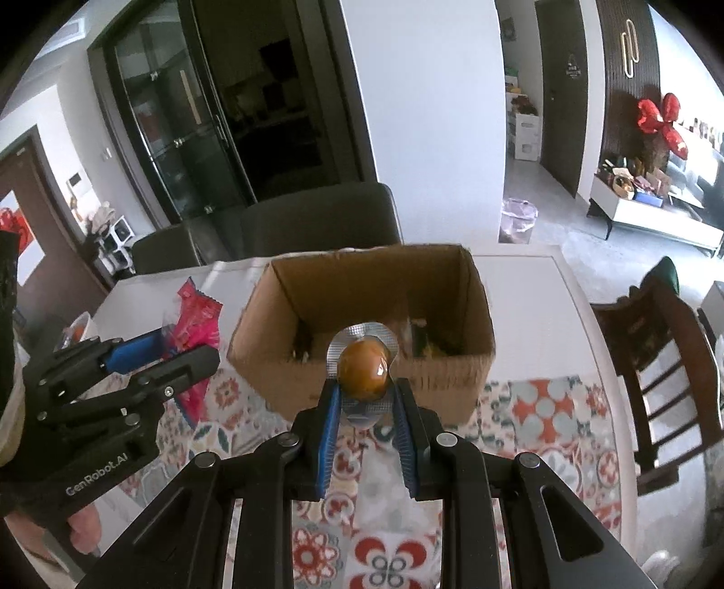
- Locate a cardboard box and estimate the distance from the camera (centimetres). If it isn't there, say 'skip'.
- (362,290), 34 cm
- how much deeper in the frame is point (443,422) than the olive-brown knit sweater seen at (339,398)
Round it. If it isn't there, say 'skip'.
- skip
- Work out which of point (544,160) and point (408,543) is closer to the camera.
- Point (408,543)
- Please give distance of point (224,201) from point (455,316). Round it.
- 163 cm
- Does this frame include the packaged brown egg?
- Yep
